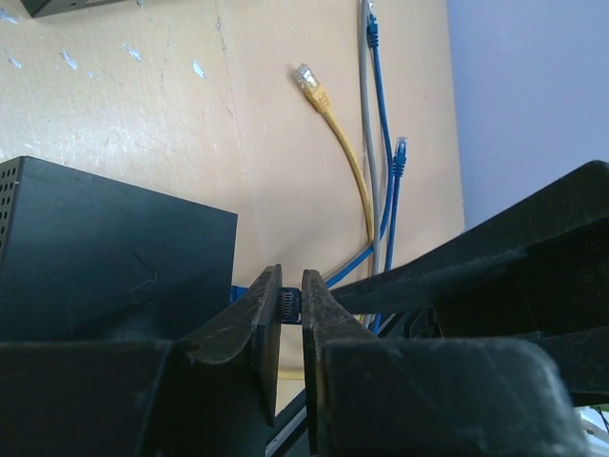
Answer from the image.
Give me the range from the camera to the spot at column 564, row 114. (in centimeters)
63.6 centimeters
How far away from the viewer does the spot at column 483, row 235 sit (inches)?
5.7 inches
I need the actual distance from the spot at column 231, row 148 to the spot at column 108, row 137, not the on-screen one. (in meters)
0.076 meters
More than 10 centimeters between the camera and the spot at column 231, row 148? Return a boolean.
true
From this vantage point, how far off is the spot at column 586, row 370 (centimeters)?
11.5 centimeters
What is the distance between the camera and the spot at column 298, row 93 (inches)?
11.2 inches
